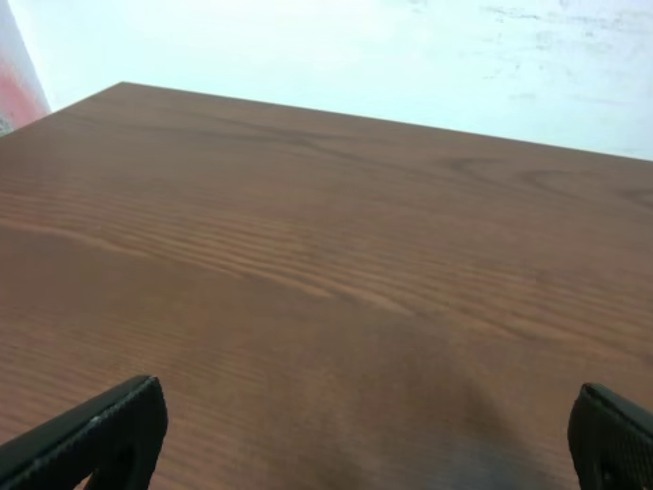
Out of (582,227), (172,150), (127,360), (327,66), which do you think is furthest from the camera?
(327,66)

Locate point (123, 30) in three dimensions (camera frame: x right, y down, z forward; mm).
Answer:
(-304, -323, 689)

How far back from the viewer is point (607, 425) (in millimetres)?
77

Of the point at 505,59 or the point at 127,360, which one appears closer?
the point at 127,360

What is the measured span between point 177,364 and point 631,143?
0.593m

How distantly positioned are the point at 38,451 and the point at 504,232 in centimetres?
39.9

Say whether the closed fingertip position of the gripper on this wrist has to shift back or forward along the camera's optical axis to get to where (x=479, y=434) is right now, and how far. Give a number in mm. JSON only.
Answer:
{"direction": "forward", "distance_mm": 153}

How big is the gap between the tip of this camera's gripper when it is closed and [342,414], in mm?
178

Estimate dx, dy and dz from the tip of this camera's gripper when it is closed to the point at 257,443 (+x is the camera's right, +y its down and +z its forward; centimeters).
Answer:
(-4.5, 7.6, 15.4)

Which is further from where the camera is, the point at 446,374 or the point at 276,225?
the point at 276,225

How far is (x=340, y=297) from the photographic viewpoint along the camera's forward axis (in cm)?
33.8

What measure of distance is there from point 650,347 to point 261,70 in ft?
1.913

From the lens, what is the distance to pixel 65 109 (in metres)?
0.623

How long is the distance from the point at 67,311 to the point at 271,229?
0.167 meters

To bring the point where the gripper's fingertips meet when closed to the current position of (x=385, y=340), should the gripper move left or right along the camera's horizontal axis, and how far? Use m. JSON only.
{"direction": "right", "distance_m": 0.034}

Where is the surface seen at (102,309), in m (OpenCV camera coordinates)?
(-0.160, 0.046, 0.331)

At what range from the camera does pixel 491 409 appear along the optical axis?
10.25 inches

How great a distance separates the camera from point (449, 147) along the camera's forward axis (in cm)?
54.7

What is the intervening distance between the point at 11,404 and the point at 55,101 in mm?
700

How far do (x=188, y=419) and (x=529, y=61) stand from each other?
0.544 meters

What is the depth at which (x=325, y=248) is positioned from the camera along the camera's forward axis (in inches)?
15.17

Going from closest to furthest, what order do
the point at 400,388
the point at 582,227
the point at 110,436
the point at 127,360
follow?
1. the point at 110,436
2. the point at 400,388
3. the point at 127,360
4. the point at 582,227

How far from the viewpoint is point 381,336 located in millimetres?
307

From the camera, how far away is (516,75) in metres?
0.547

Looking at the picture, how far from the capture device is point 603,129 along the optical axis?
0.546 meters

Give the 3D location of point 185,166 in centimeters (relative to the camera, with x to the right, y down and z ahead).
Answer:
(-15.3, -8.6, 50.1)
